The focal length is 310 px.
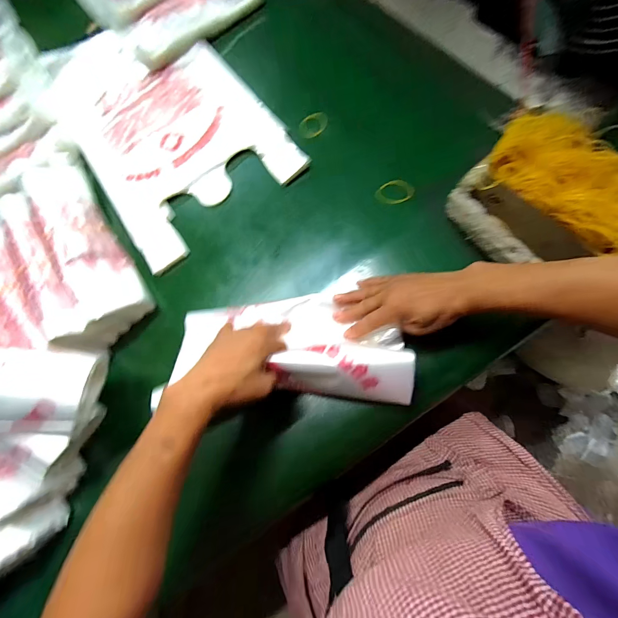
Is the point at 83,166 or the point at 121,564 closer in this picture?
the point at 121,564

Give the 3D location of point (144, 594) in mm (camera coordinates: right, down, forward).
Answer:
(-122, 211, 226)

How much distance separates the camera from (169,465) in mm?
250

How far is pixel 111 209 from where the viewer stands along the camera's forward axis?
1.692 ft

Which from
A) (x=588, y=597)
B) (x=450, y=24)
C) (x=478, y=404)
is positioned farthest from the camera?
(x=478, y=404)

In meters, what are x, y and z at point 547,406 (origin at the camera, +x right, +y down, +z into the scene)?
(0.704, 0.286, 0.900)

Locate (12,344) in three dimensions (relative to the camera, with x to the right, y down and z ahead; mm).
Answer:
(-383, 45, 394)

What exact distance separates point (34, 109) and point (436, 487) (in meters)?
0.923

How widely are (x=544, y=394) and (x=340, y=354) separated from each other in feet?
2.944

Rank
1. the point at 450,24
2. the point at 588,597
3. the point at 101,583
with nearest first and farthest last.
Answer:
the point at 588,597
the point at 101,583
the point at 450,24

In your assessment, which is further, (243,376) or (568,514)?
(568,514)

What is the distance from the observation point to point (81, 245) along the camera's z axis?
1.493ft

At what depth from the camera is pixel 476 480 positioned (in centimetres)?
35.9

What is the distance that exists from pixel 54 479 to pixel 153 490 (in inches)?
9.01

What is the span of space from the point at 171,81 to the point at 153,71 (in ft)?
0.143

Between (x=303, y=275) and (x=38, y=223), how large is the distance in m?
0.403

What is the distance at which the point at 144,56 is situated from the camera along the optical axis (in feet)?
1.880

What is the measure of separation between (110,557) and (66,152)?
24.88 inches

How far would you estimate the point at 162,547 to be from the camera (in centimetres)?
24.3

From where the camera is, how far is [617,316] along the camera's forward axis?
0.242m

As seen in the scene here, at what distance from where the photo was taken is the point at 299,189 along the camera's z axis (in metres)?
0.479

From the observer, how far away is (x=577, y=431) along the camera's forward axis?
873mm

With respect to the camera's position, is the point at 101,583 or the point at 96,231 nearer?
the point at 101,583
